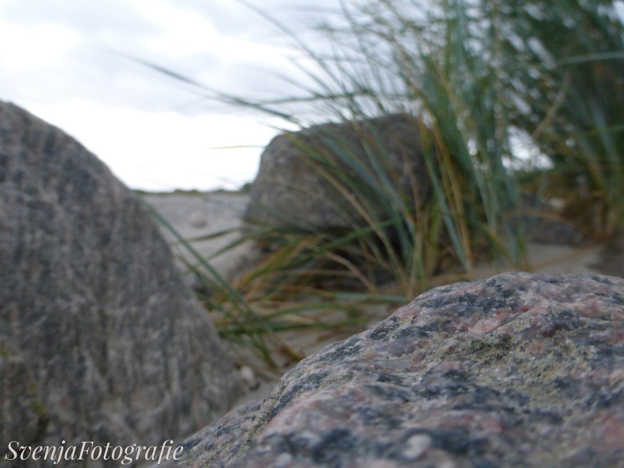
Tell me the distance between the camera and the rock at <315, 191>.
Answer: 10.8 ft
